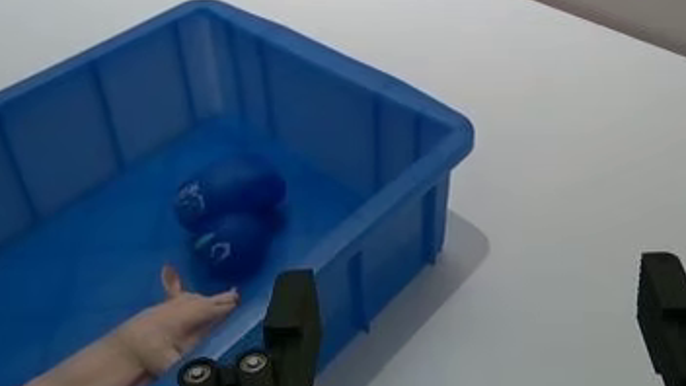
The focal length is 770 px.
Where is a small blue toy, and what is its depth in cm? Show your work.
Position in the image: (240, 184)
Edges: (174, 206), (281, 175)
Span in pixels = sqrt((281 - 174)**2 + (206 - 175)**2) = 111 px
Real span ~ 4.7 cm
Depth = focal length * real span / span in pixels = 770 * 4.7 / 111 = 32.6 cm
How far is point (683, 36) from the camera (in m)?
0.512
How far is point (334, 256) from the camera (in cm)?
26.7
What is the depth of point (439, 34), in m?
0.516
